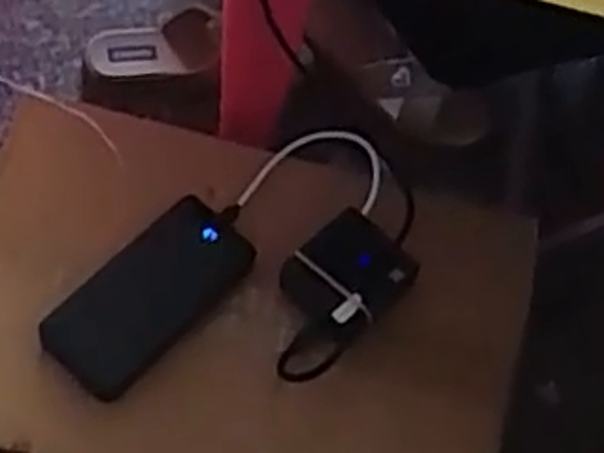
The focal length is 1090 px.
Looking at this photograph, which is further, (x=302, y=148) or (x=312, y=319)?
(x=302, y=148)

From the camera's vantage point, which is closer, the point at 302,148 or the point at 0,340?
the point at 0,340

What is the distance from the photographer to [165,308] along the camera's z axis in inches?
31.01

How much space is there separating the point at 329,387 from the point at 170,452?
0.382ft

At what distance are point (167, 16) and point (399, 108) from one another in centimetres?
26.5

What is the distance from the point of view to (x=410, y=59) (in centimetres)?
106.4

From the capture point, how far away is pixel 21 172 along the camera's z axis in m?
0.817

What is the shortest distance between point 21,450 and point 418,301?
0.295 m

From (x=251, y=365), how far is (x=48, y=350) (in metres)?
0.142

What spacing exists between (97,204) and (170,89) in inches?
11.16

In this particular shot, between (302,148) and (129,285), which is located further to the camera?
(302,148)

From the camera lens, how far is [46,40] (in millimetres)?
1123

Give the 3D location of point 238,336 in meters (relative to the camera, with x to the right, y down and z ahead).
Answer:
(-0.045, 0.079, 0.784)

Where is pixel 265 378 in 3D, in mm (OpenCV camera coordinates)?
(-26, 106, 763)

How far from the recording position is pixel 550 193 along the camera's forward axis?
1061 mm

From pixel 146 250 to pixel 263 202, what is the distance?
0.097 metres

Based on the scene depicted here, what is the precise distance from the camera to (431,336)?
0.774m

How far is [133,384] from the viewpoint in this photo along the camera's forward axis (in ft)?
2.496

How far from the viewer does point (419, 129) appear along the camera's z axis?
42.81 inches

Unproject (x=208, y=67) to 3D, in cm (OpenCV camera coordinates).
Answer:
(-9.1, -15.6, 106.1)

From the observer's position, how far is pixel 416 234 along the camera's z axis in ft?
2.703
